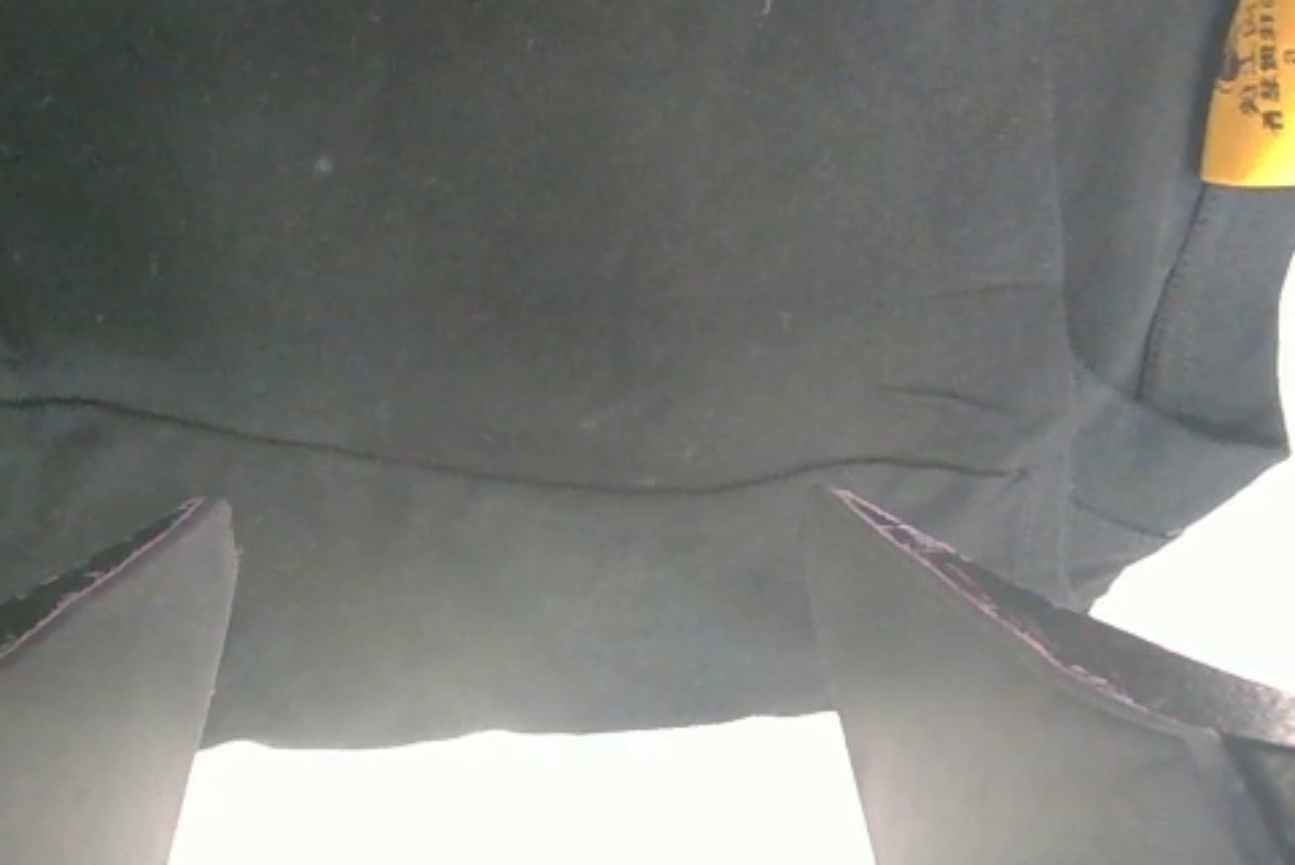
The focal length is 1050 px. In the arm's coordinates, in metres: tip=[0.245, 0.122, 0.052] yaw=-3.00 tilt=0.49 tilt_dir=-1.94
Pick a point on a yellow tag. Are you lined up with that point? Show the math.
Yellow tag: pixel (1269, 47)
Where the gripper would land: (462, 405)
Gap right in the picture ≈ 0.140 m
Gap up in the picture ≈ 0.056 m
Picture right, in the arm's axes = (cos(yaw), sin(yaw)) = (cos(-3.00), sin(-3.00)) = (-0.990, -0.141)
Picture up, in the arm's axes = (-sin(yaw), cos(yaw)) = (0.141, -0.990)
Move = gap right × picture right + gap up × picture up = 0.140 × (-0.990, -0.141) + 0.056 × (0.141, -0.990) = (-0.131, -0.075) m
Goal = tip + move = (0.245, 0.122) + (-0.131, -0.075) = (0.114, 0.047) m
Distance to move = √((-0.131)² + (-0.075)²) = 0.151 m
Lined up (within 0.02 m)? 0.151 ≥ 0.02, so no
